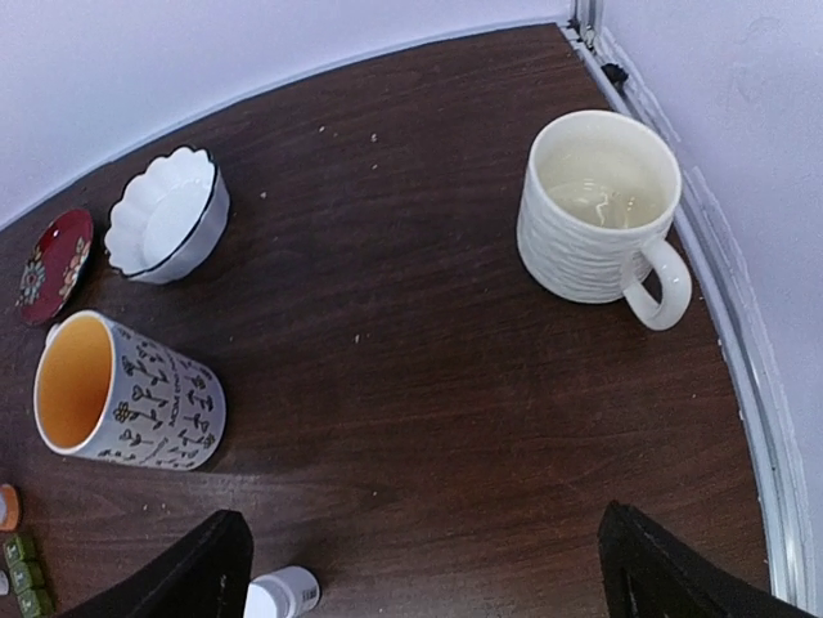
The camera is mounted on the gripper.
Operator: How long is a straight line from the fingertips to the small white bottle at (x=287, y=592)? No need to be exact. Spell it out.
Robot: Eighteen centimetres
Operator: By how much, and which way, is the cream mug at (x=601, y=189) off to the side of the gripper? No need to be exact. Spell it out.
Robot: Right thirteen centimetres
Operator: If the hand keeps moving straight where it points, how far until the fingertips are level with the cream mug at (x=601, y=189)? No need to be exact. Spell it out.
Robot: Twenty-three centimetres
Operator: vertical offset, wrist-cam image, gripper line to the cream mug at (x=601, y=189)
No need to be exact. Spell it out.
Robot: Up five centimetres
